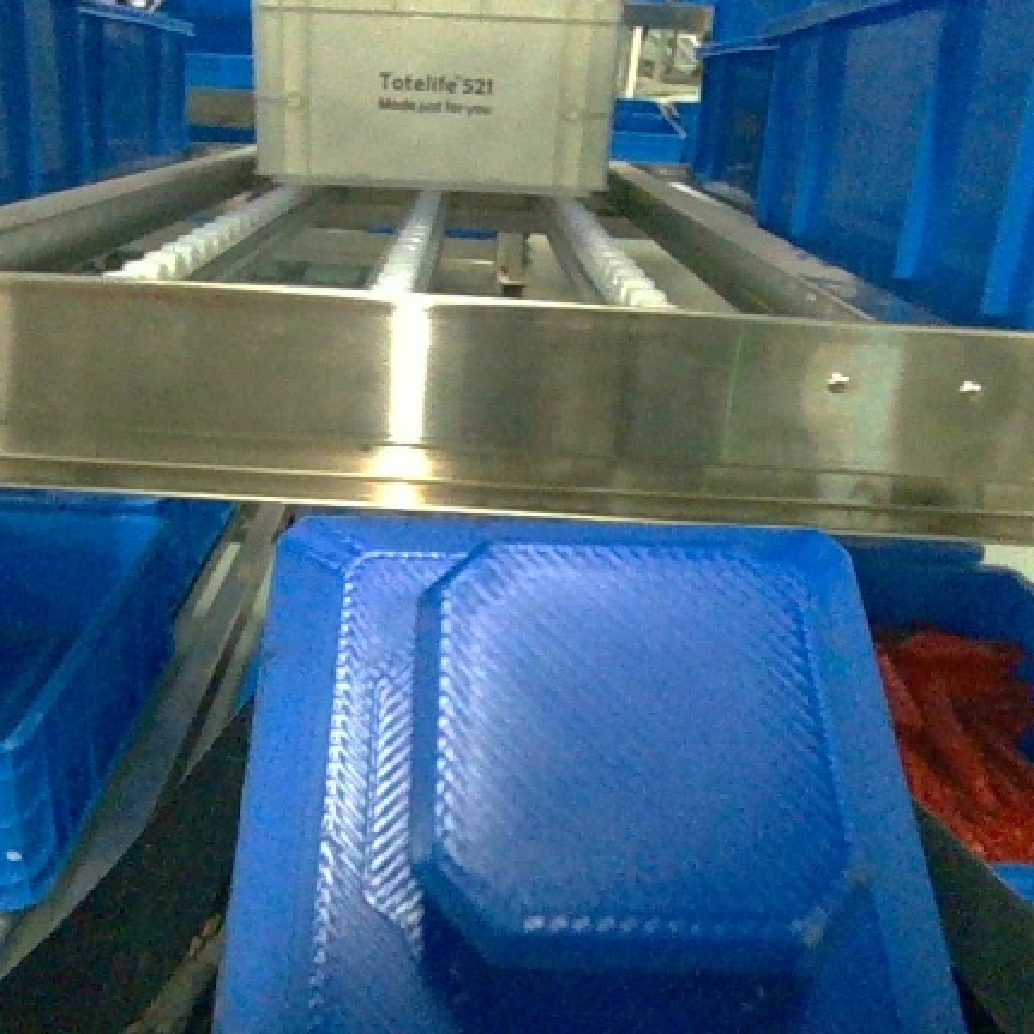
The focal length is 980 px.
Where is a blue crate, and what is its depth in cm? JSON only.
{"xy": [632, 816], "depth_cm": 6.1}
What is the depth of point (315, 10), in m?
0.96
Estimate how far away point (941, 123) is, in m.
0.49
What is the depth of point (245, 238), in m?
0.76
